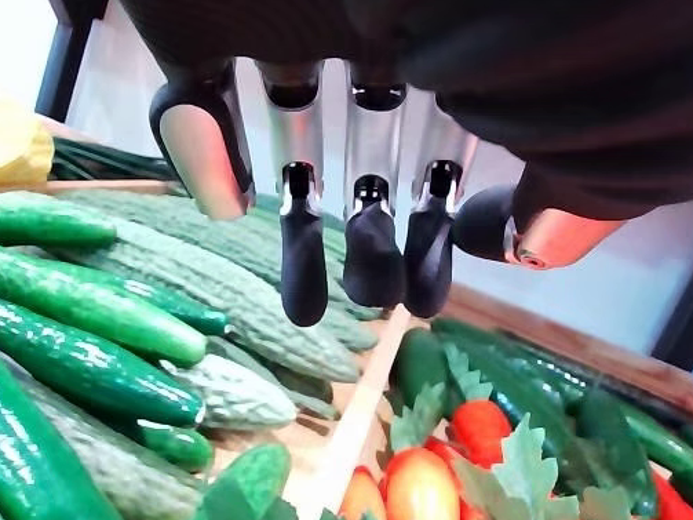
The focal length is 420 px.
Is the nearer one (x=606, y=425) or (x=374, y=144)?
(x=374, y=144)

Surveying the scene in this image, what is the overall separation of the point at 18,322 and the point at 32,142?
0.332 m

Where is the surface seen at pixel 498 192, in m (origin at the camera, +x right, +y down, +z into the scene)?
(0.042, -0.018, 0.117)

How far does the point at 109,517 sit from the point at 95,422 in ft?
0.159

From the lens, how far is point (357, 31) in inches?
2.83

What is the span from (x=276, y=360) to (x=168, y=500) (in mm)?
111

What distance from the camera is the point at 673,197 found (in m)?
0.067

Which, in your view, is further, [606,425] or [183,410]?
[606,425]

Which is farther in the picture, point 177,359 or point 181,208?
point 181,208

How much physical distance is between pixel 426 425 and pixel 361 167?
20.5 centimetres

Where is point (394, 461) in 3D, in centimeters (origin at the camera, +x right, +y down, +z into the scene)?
(2.7, 11.3, 22.5)

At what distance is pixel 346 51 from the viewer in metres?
0.079

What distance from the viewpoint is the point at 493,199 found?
0.116 meters

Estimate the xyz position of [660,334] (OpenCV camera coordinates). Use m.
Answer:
(0.523, 0.125, 0.688)

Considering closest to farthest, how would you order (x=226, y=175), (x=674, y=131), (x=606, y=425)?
1. (x=674, y=131)
2. (x=226, y=175)
3. (x=606, y=425)

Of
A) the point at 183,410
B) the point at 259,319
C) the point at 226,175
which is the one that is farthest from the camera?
the point at 259,319

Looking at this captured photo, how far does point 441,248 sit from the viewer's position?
129 mm

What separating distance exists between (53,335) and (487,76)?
199 millimetres

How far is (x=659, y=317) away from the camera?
2.255 ft

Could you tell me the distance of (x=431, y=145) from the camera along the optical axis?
0.126m

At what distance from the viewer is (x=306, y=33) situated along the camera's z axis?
0.245ft

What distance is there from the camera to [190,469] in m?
0.169

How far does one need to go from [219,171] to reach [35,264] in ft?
0.536
